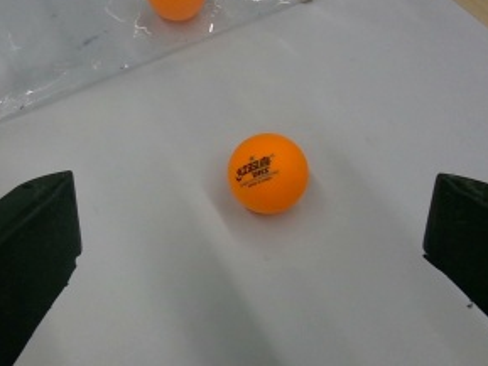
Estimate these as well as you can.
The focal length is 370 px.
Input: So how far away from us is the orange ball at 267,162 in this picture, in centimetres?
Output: 16.6 centimetres
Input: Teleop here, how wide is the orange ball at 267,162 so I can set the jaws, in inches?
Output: 1.5 inches
